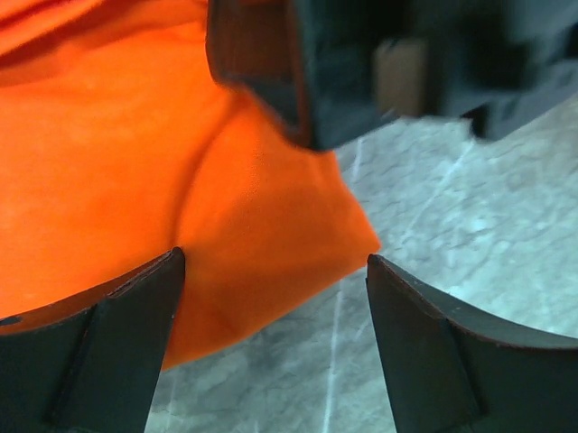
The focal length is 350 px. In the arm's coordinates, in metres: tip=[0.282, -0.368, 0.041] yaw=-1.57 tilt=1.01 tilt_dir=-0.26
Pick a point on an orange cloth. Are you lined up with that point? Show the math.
Orange cloth: at (133, 160)
Spot straight below the gripper: (268, 259)
Gap right in the image ≈ -0.057 m
Gap up in the image ≈ 0.040 m
Image right, in the arm's axes = (cos(yaw), sin(yaw)) = (cos(-1.57), sin(-1.57)) = (0.001, -1.000)
Image up, in the arm's axes = (-sin(yaw), cos(yaw)) = (1.000, 0.001)
Move = gap right × image right + gap up × image up = -0.057 × (0.001, -1.000) + 0.040 × (1.000, 0.001) = (0.040, 0.057) m
Target = tip + move = (0.282, -0.368) + (0.040, 0.057) = (0.322, -0.311) m
Distance to move = √(0.040² + 0.057²) = 0.070 m
Lined up (within 0.02 m)? 0.070 ≥ 0.02, so no
